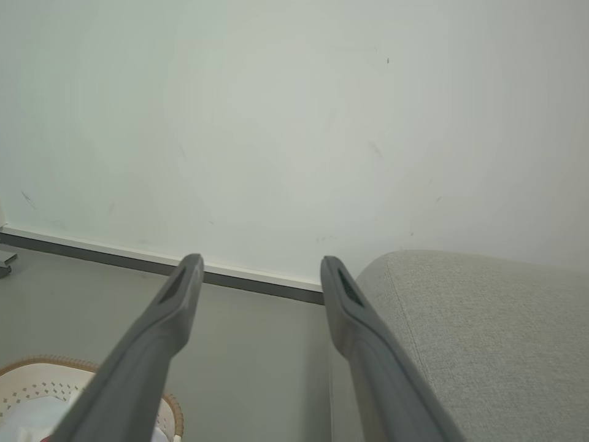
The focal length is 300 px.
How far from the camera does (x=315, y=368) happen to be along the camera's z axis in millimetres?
645

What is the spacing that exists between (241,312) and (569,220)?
780 mm

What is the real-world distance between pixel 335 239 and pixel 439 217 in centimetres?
23.5

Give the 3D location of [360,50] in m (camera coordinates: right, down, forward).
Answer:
(0.120, -0.316, 0.588)

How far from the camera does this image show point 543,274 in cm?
41.9

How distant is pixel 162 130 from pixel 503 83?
69.1 centimetres

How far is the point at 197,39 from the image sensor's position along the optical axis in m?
0.598

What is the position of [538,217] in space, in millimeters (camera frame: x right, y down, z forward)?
(534, -7, 692)

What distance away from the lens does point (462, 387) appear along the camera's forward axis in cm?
26.3

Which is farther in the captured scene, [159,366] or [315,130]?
[315,130]

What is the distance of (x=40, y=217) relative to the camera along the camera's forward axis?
2.614 feet

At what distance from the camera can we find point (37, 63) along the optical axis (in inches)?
24.78

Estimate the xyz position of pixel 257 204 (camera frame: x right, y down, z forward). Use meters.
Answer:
(-0.091, -0.040, 0.731)

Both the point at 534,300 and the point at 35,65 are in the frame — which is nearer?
the point at 534,300

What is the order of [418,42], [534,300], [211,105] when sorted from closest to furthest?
1. [534,300]
2. [418,42]
3. [211,105]

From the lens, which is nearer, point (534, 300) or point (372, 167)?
point (534, 300)

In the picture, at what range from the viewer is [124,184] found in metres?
0.736

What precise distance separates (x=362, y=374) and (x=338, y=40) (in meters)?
0.636

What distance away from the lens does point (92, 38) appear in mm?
606

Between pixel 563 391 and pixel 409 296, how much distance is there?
6.49 inches

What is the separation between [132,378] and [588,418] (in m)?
0.333

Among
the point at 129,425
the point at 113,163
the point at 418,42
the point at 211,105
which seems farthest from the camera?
the point at 113,163

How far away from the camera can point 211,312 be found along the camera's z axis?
74.4 centimetres
